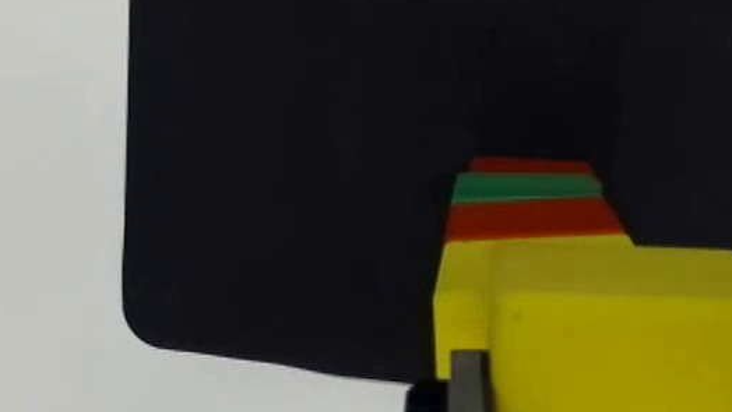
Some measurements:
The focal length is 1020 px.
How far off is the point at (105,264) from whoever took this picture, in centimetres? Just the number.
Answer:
45.7
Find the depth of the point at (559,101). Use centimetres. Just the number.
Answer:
41.3
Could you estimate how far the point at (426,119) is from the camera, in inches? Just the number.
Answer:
16.6
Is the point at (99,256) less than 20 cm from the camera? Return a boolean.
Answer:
False
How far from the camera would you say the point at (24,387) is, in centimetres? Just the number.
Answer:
47.4
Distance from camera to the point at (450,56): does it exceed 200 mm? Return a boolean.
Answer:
True
